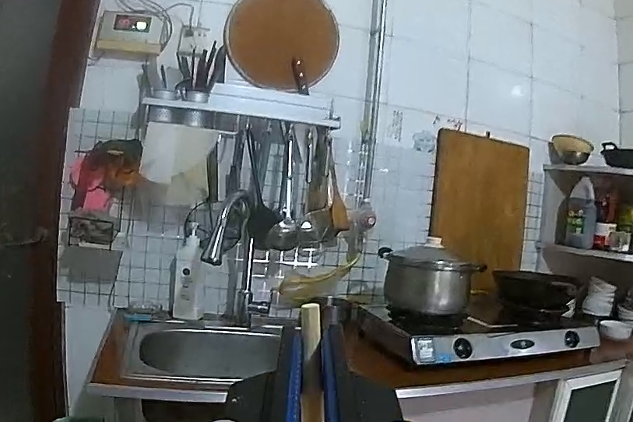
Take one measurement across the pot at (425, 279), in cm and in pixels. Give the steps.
Actual size ≈ 23.4 cm
Opposite edges: (385, 276), (472, 276)
Size in the image = 472 - 385 = 87 px
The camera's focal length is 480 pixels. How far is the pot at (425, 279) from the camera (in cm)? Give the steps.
Depth = focal length × actual size / size in the image = 480 × 23.4 / 87 = 129.1 cm
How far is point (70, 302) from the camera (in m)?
1.34
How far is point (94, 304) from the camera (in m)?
1.35
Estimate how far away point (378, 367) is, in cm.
112.0
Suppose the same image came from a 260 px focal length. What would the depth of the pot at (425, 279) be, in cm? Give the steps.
Depth = focal length × actual size / size in the image = 260 × 23.4 / 87 = 69.9 cm
